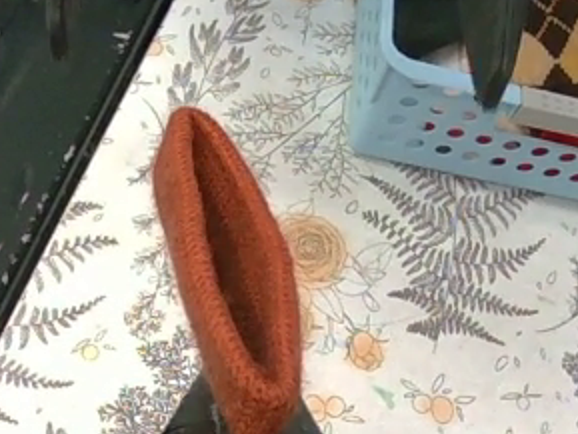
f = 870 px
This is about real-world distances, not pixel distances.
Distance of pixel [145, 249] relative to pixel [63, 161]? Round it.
As the crow flies, pixel [63, 161] to pixel [145, 249] is 6 centimetres.
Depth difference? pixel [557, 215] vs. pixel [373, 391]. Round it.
Pixel [557, 215] is farther from the camera than pixel [373, 391] by 7 centimetres.
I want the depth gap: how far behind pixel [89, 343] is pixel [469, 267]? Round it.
The front-to-back separation from pixel [89, 343] back to pixel [469, 267] is 7 centimetres.
